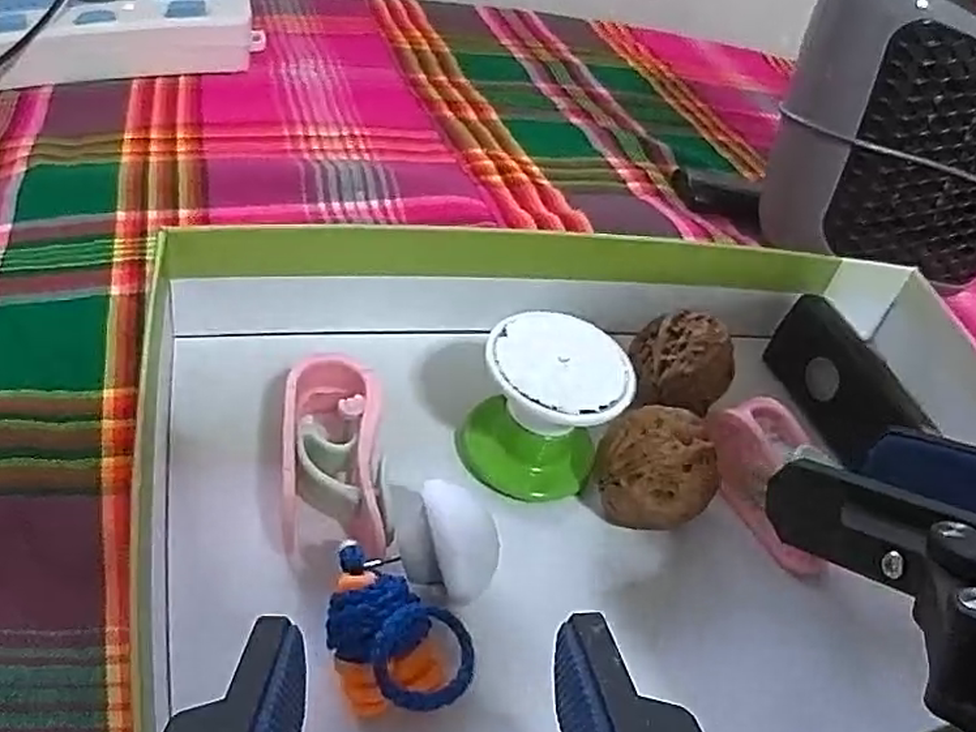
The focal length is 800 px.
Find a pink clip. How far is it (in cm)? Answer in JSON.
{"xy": [330, 390], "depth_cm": 17.8}
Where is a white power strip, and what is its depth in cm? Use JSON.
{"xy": [184, 25], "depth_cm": 30.4}
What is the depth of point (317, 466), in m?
0.17
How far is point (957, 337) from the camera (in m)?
0.22
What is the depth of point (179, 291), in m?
0.19
